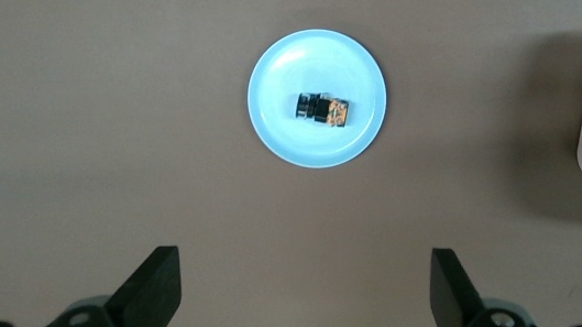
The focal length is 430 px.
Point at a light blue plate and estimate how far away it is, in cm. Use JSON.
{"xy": [310, 61], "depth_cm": 57.5}
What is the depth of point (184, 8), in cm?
58.4
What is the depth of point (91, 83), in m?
0.603
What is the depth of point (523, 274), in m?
0.603
